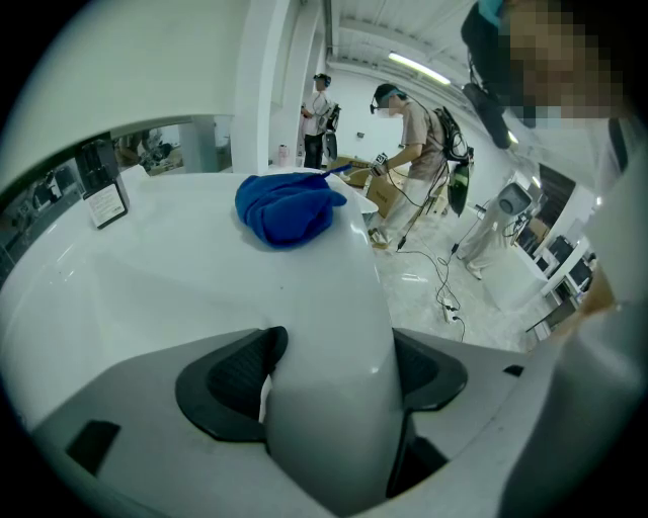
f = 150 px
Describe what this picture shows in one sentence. A fisheye view past a gripper's dark jaws shows a white table with a crumpled blue cloth on it, while people wearing headgear and backpacks stand in a bright white room behind it.
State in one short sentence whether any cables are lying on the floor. Yes, there are dark cables lying on the floor.
Determine whether the blue cloth located at [291, 206] is located at a distance greater than 20 cm from the camera. (Y/N) N.
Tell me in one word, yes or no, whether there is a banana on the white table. No
